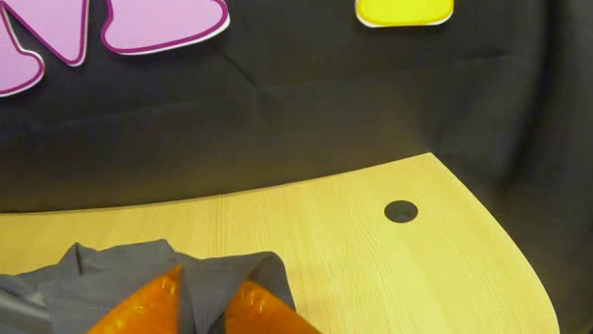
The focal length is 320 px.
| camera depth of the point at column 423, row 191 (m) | 0.52 |
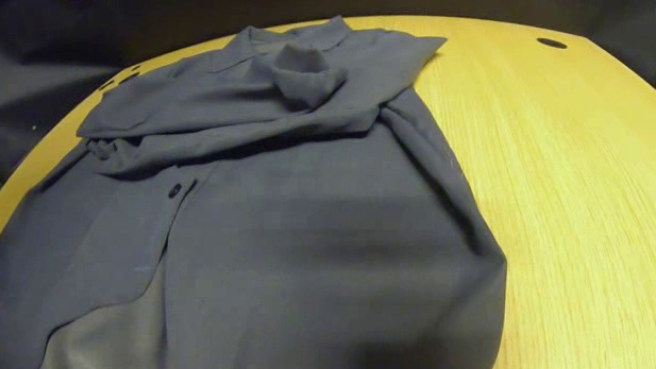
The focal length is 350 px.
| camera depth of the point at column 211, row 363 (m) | 0.15 |
